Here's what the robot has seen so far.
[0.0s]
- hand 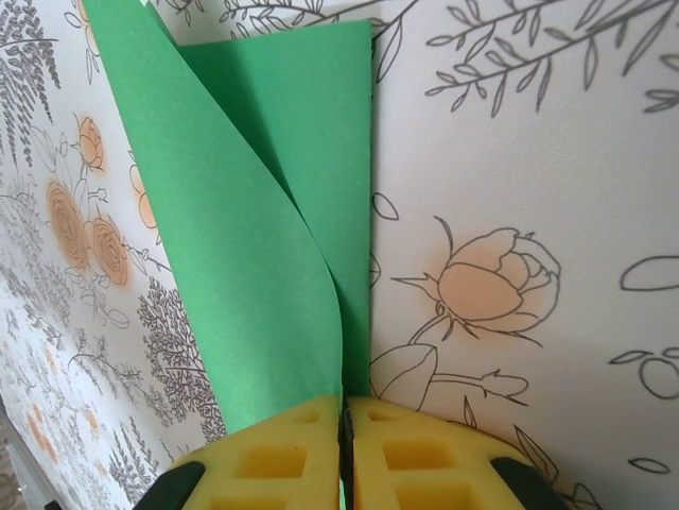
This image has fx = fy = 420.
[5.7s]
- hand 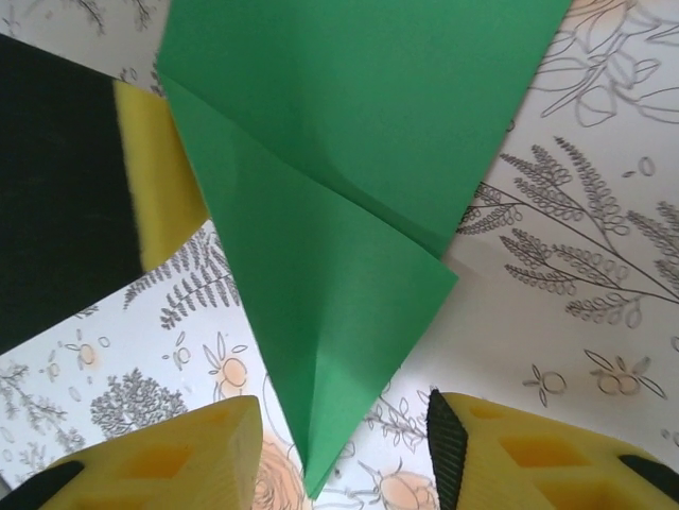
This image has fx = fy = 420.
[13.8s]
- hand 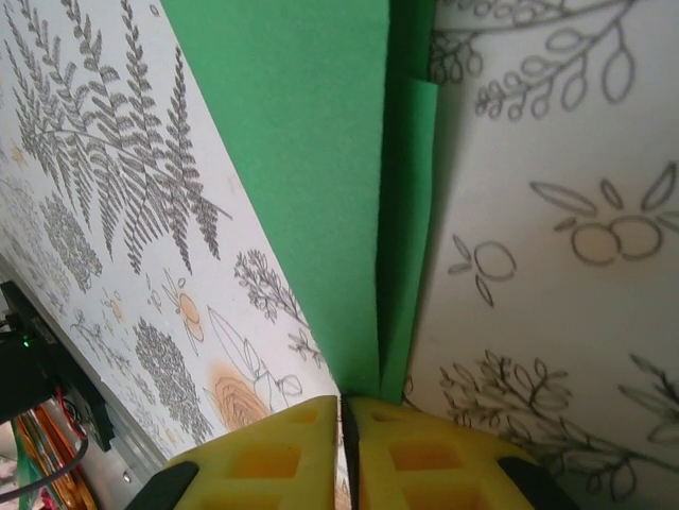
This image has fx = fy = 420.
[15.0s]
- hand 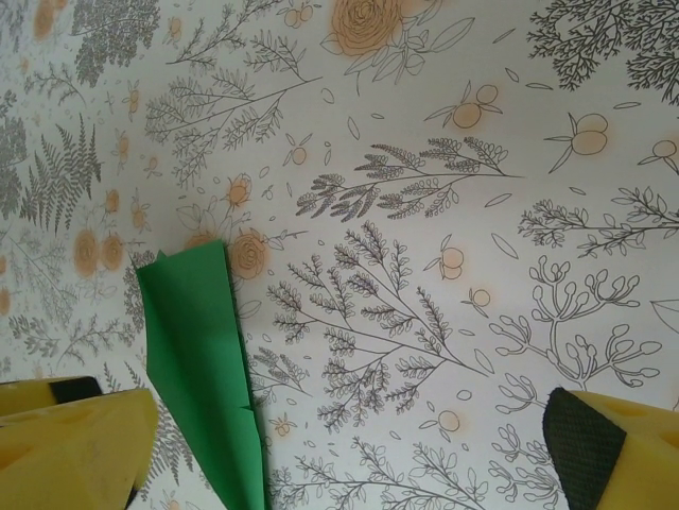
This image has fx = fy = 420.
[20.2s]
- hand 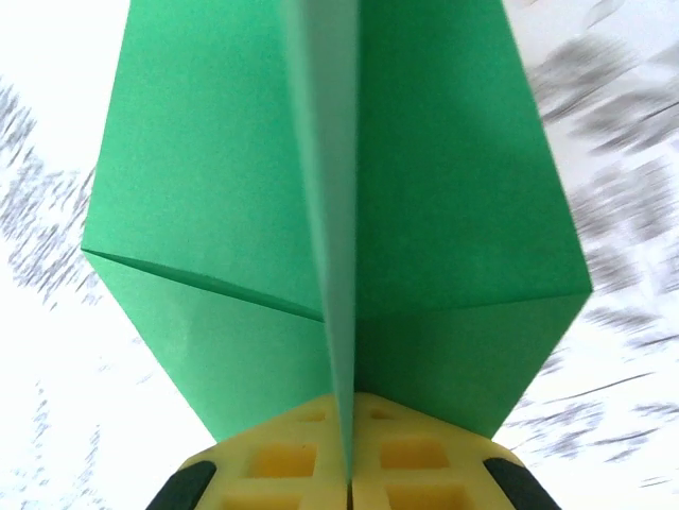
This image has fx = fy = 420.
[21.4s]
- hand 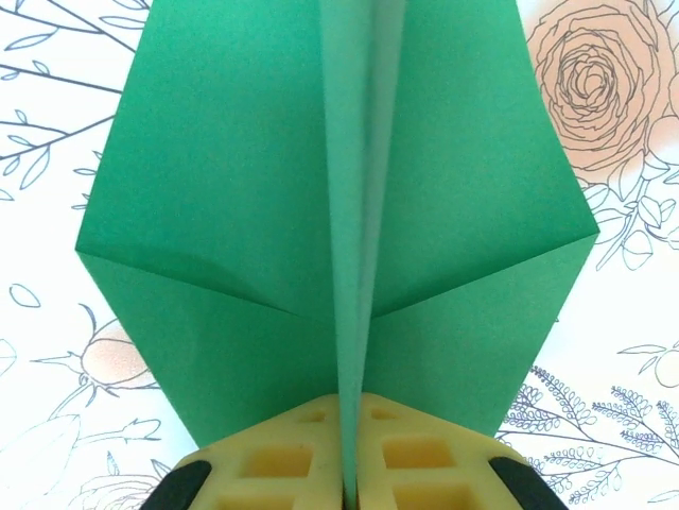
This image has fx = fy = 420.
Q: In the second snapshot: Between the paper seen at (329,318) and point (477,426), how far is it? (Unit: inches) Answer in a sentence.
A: I'd say 2.5 in.
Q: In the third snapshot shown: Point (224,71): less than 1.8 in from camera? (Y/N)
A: N
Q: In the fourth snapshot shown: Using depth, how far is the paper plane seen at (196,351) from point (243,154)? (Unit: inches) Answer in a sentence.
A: That's roughly 4.9 in.
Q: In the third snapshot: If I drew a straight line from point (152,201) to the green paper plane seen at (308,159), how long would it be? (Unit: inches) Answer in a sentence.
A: I get 2.9 in.
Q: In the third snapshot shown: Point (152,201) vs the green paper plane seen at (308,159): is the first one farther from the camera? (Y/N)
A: Y
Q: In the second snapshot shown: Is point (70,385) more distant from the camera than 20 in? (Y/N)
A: N
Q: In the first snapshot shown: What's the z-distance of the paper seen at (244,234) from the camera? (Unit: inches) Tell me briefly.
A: Maybe 3.5 in.
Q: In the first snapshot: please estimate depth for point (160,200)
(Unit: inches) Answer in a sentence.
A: The camera is 3.7 in from point (160,200).
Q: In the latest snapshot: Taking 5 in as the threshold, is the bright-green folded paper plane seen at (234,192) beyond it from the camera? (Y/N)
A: N
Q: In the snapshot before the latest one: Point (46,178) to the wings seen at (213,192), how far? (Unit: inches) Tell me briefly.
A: Best guess: 3.1 in.
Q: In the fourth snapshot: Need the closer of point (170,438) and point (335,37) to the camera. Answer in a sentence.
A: The nearer one is point (335,37).
